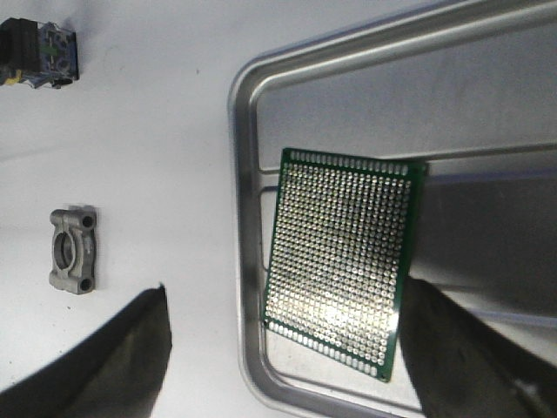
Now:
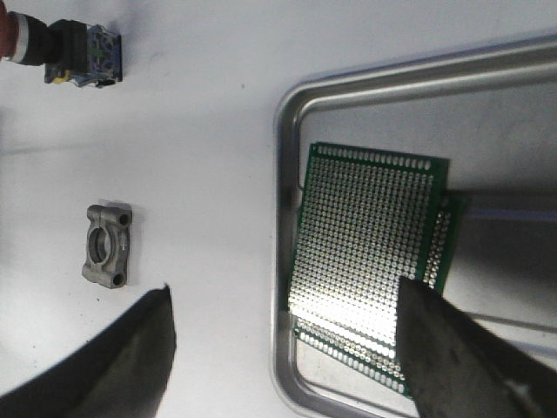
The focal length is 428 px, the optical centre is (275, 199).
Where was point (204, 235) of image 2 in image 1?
[169, 230]
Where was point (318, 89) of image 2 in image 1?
[270, 65]
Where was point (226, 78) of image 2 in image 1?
[181, 65]
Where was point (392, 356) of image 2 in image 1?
[362, 338]
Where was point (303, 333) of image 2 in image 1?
[272, 323]
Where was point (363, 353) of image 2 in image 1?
[333, 338]
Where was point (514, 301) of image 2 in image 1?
[481, 268]
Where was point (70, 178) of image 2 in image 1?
[33, 185]
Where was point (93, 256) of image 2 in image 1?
[59, 262]
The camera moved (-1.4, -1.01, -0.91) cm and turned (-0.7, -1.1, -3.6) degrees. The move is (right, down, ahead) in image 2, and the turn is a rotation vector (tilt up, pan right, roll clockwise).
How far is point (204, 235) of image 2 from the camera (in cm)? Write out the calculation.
Same point in image 1: (169, 230)
Lens distortion: small
Corrected for the turn = (169, 230) rotated by (0.7, 1.1, 3.6) degrees = (176, 218)
Parallax in x = 176 − 204 = -28 px
Pixels from centre = 176 − 275 = -99 px
Depth = (focal length × move right − pixels from centre × move ahead) ÷ parallax = (428 × (-1.4) − (-99) × (-0.91)) ÷ (-28) = (-599.2 − 90.09) ÷ (-28) = -689.29 ÷ (-28) = 24.6 cm
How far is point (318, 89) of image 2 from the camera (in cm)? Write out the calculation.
Same point in image 1: (270, 65)
Lens distortion: small
Corrected for the turn = (270, 65) rotated by (0.7, 1.1, 3.6) degrees = (287, 59)
Parallax in x = 287 − 318 = -31 px
Pixels from centre = 287 − 275 = 12 px
Depth = (focal length × move right − pixels from centre × move ahead) ÷ parallax = (428 × (-1.4) − 12 × (-0.91)) ÷ (-31) = (-599.2 − (-10.92)) ÷ (-31) = -588.28 ÷ (-31) = 19.0 cm
